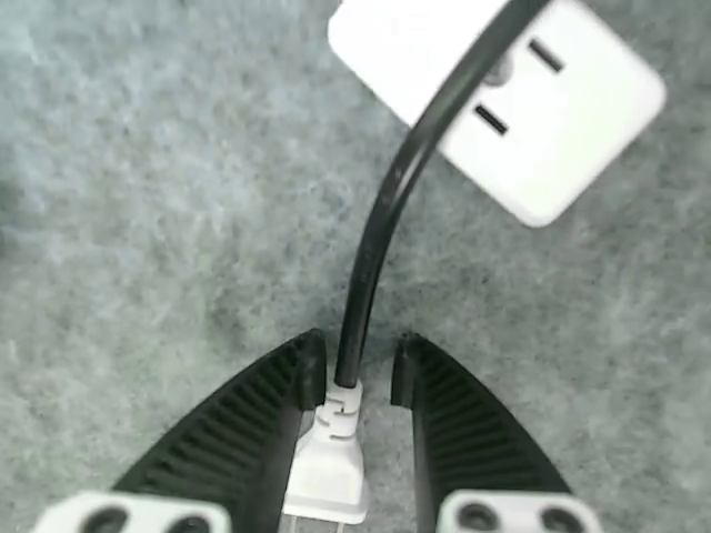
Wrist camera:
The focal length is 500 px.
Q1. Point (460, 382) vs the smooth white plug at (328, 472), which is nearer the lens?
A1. point (460, 382)

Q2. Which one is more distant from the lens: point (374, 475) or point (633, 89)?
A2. point (374, 475)

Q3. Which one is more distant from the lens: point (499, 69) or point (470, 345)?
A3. point (470, 345)

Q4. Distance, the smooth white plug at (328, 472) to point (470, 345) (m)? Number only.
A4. 0.048

